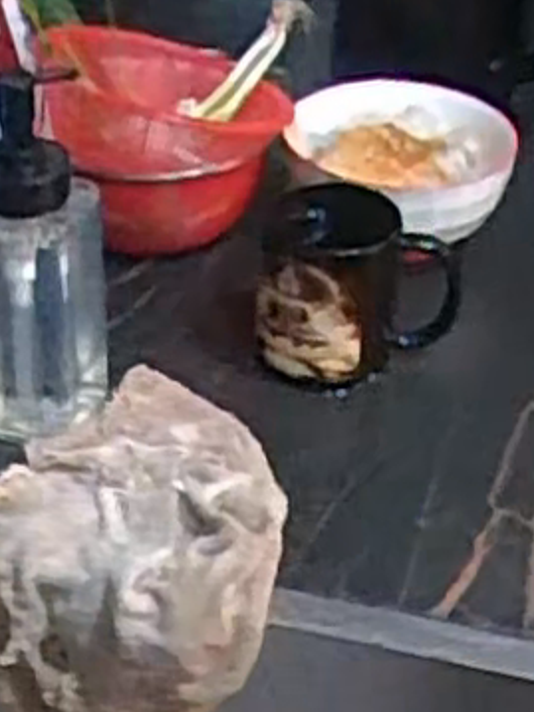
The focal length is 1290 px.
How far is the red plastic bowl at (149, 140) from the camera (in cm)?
87.7
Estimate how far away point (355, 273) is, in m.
0.715
